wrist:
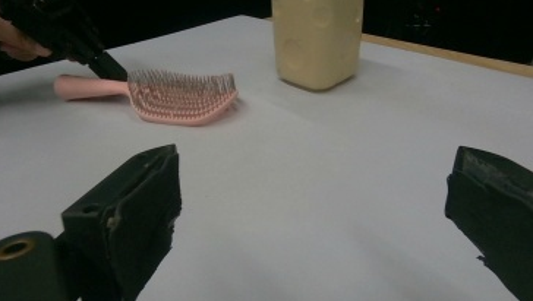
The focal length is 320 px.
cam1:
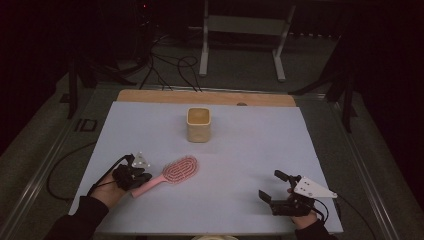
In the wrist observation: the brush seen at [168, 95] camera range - 35 centimeters
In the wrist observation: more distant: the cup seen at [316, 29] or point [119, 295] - the cup seen at [316, 29]
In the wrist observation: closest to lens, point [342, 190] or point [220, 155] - point [342, 190]
